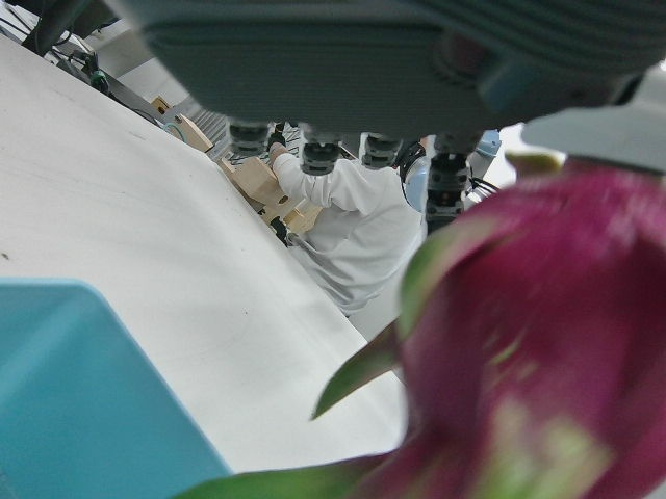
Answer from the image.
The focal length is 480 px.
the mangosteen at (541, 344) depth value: 96 millimetres
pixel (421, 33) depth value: 73 millimetres
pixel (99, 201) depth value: 520 millimetres
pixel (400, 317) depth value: 117 millimetres
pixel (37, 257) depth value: 367 millimetres
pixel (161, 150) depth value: 862 millimetres
